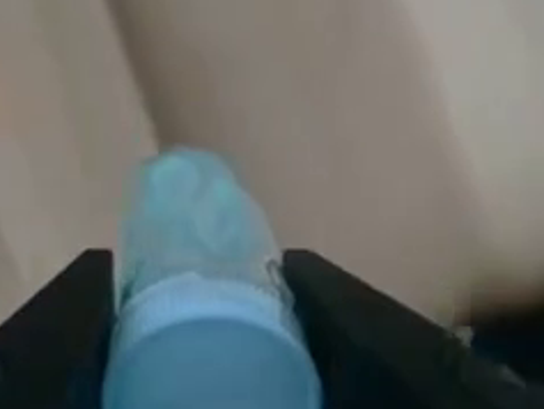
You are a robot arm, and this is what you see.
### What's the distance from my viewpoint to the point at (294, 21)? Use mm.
353 millimeters

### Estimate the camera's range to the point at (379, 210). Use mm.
376 millimeters

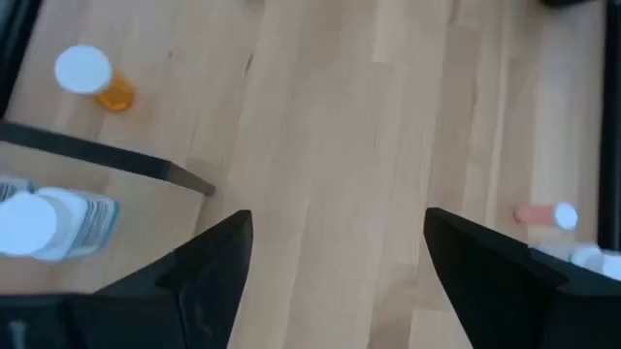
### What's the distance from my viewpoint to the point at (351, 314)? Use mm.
350 millimeters

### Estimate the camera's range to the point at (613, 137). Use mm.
416 millimeters

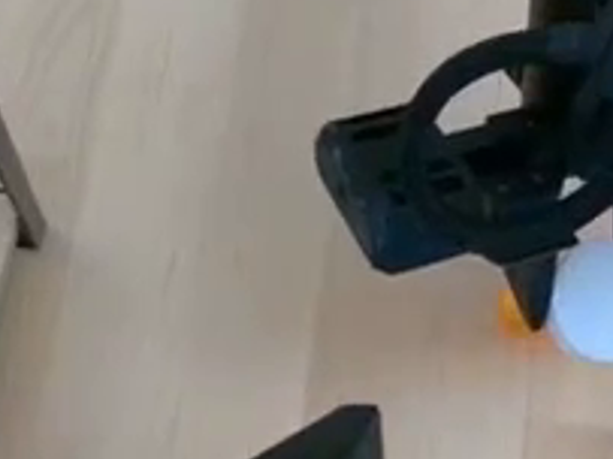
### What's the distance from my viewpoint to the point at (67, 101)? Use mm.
414 millimeters

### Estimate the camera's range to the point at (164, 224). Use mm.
407 millimeters

